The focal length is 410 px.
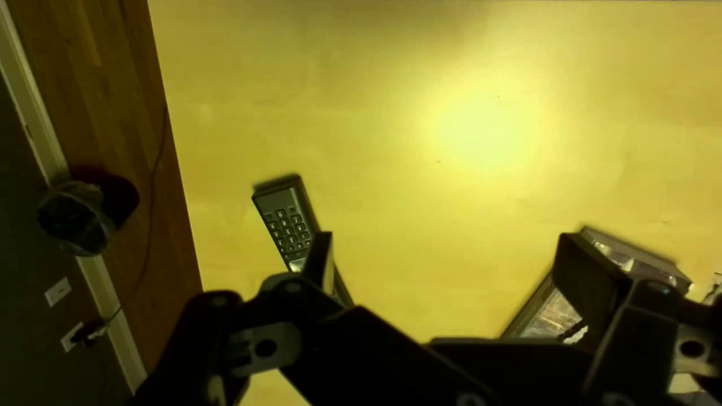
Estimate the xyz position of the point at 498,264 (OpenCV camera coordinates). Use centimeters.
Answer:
(14.2, 6.3, 43.8)

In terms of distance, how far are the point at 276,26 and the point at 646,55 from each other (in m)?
0.308

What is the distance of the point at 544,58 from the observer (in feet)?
1.137

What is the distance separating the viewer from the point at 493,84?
1.183ft

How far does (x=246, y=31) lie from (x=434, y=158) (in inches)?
8.07

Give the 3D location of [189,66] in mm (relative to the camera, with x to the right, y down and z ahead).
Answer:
(-164, -129, 387)

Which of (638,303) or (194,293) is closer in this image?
(638,303)

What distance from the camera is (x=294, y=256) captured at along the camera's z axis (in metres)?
0.432

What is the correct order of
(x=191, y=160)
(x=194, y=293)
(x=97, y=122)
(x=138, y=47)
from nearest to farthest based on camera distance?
(x=191, y=160)
(x=138, y=47)
(x=97, y=122)
(x=194, y=293)

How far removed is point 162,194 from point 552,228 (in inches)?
68.18

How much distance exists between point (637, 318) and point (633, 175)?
1.123 ft

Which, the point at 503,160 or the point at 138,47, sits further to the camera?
the point at 138,47

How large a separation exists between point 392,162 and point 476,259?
0.458 ft

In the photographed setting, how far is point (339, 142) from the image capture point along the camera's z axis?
0.401 meters

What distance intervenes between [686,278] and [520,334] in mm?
166

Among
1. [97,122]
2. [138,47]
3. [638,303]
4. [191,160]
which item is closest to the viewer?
[638,303]

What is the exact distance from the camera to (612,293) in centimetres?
12.5

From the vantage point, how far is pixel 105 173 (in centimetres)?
177.2

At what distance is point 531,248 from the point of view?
1.395 feet

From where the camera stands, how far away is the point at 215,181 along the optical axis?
0.436m

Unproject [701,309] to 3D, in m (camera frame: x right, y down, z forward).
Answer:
(0.093, 0.029, 0.114)

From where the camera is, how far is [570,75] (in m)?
0.350

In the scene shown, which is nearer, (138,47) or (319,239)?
(319,239)
